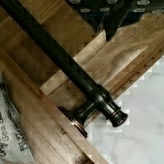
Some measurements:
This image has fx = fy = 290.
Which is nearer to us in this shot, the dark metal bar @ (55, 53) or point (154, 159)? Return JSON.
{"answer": "dark metal bar @ (55, 53)"}

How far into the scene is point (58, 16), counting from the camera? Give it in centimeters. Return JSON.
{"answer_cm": 45.1}

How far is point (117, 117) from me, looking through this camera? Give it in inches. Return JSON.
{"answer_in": 14.5}

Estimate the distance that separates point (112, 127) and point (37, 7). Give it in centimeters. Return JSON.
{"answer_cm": 22.0}

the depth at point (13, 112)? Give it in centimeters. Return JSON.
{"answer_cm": 37.9}

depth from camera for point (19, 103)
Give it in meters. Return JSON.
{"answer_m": 0.411}

